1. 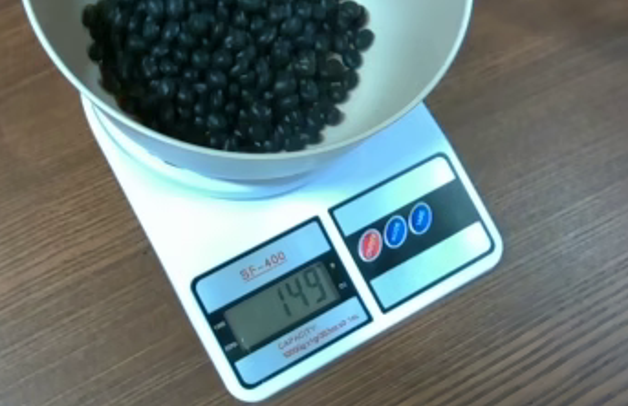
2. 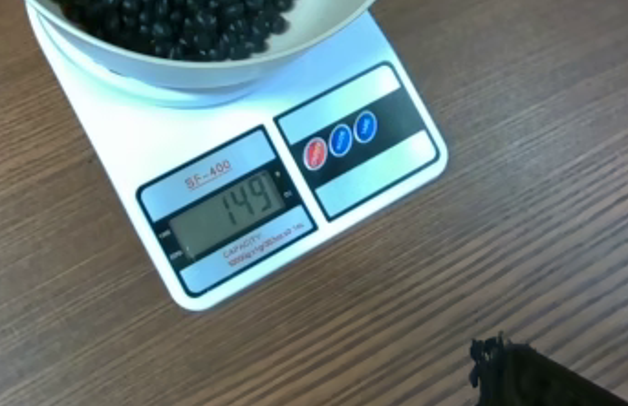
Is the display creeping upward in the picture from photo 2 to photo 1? no
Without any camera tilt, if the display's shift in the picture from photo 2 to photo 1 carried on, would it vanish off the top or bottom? bottom
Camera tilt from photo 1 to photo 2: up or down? down
